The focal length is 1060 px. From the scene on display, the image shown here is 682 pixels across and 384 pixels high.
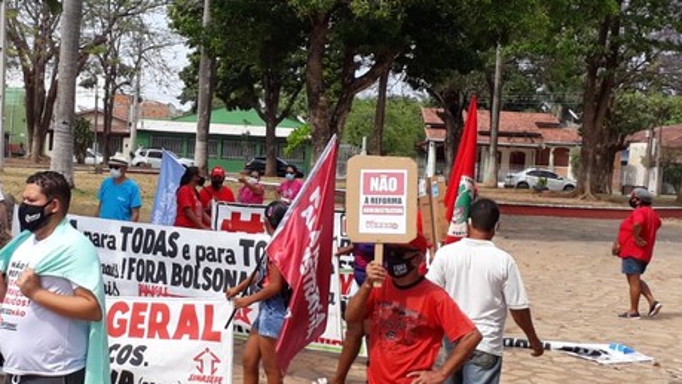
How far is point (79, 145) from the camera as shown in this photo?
5547 centimetres

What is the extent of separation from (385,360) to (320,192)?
225 centimetres

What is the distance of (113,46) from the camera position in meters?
44.0

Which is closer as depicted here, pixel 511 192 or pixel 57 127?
pixel 57 127

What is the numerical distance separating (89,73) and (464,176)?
4472cm

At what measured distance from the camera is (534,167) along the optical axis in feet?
261

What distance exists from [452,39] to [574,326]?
14043 mm

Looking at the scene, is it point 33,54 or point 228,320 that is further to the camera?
point 33,54

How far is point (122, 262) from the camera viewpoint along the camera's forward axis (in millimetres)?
9929

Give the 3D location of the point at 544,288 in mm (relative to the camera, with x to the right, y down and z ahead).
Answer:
(3082, 1471, 16741)

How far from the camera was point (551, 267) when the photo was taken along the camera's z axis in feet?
65.5

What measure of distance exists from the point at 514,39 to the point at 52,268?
2276 cm

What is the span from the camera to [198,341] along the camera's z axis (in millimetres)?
7568

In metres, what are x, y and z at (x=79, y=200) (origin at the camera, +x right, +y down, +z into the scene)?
(-6.57, 0.21, 26.02)

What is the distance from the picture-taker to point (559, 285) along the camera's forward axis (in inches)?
679

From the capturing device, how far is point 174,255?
969cm

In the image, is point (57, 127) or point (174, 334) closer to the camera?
point (174, 334)

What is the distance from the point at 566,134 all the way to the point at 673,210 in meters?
39.6

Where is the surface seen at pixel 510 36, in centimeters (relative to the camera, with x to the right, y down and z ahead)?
(388, -361, 2529)

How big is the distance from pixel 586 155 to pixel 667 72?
13.6 metres

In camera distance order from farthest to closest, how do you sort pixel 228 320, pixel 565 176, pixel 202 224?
pixel 565 176 > pixel 202 224 > pixel 228 320

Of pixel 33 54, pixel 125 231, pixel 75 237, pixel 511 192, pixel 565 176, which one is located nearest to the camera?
pixel 75 237

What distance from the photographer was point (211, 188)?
13.2 metres
